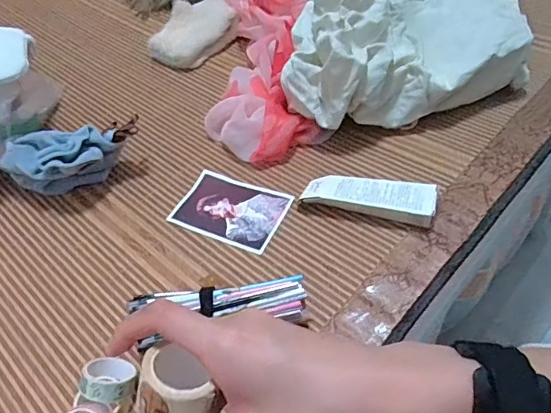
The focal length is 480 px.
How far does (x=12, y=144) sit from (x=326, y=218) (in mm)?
326

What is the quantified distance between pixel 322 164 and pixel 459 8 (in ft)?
0.898

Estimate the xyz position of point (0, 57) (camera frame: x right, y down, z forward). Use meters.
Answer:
(-0.288, -0.156, 0.507)

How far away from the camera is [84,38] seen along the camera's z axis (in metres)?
0.746

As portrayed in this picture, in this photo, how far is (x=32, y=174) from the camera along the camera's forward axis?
47.5cm

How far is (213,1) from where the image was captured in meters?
0.708

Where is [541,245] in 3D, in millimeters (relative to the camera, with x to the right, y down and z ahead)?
(543, 81, 988)

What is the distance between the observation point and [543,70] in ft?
1.919

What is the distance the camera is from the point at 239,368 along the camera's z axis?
237 millimetres

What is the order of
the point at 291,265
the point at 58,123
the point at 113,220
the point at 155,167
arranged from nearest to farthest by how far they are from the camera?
the point at 291,265, the point at 113,220, the point at 155,167, the point at 58,123

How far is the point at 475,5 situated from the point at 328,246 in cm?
37.4

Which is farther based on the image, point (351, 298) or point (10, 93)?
point (10, 93)

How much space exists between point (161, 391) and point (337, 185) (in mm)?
270

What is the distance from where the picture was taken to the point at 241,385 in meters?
0.237

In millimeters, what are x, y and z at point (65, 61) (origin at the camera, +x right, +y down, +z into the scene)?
(-299, -206, 688)

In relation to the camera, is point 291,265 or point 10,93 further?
point 10,93

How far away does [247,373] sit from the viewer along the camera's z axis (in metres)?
0.236

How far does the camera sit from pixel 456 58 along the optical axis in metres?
0.527

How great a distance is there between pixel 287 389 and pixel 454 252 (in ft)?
0.774

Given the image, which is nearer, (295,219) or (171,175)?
(295,219)

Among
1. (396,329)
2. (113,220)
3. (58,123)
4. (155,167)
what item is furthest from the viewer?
(58,123)

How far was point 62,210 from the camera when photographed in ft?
1.662

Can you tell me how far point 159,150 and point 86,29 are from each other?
348mm
